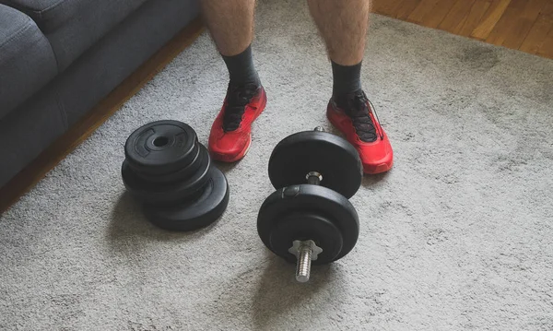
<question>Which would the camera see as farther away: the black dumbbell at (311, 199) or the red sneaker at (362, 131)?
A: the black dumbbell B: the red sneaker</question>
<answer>B</answer>
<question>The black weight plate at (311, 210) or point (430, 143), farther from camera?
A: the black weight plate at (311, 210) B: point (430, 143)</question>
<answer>B</answer>
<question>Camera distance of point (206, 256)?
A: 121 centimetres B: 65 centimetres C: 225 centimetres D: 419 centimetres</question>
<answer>C</answer>
